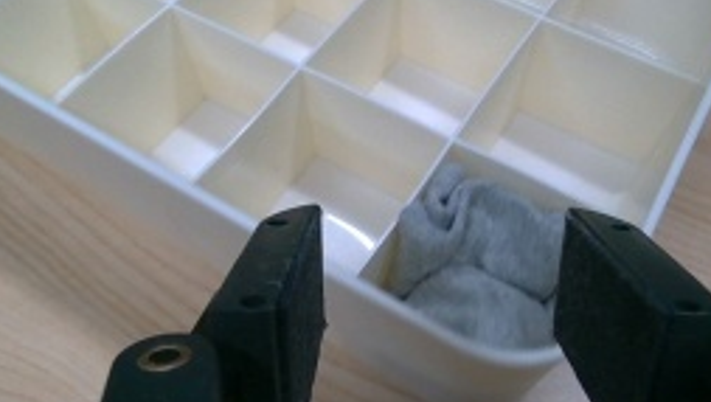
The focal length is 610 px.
Operator: Any idea how far the spot at pixel (x=605, y=386) is from the crumpled grey cloth located at (x=481, y=260)? (Unit: mm)
Robot: 93
Operator: Identify the one closer to the camera: the spot at pixel (x=243, y=91) or the crumpled grey cloth located at (x=481, y=260).
Robot: crumpled grey cloth located at (x=481, y=260)
Operator: Any idea how far the spot at pixel (x=105, y=307) is from the spot at pixel (x=380, y=172)? (Unit: mm)
Robot: 108
